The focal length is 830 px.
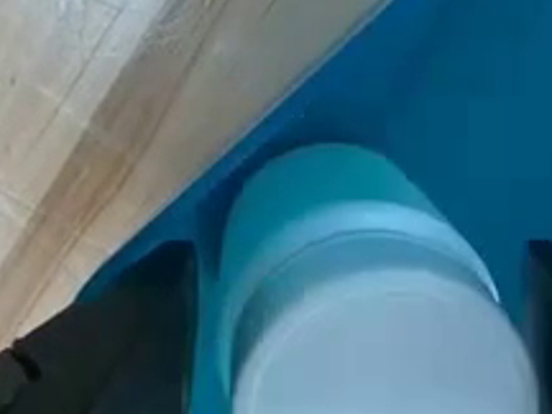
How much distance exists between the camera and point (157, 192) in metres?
0.162

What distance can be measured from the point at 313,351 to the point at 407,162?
0.285ft

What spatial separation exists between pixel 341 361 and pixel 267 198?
5.7cm

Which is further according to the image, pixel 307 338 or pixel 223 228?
pixel 223 228

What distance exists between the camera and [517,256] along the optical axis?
0.547ft

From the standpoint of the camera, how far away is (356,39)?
0.510 feet

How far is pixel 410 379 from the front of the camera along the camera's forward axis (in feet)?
0.262

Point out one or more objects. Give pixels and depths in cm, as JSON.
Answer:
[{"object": "round white cap", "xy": [376, 379], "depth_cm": 8.0}]

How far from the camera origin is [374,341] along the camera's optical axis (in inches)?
3.15

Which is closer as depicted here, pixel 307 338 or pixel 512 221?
pixel 307 338

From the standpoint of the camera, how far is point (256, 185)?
149mm

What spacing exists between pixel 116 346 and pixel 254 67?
0.090 metres

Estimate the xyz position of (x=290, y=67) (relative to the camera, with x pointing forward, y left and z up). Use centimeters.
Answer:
(15.8, -0.3, 2.7)

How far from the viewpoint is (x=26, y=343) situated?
78 millimetres

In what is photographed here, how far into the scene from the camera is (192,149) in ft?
0.527

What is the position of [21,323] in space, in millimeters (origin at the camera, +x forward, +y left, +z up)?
(167, 50, -23)

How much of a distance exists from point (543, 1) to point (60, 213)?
101 millimetres
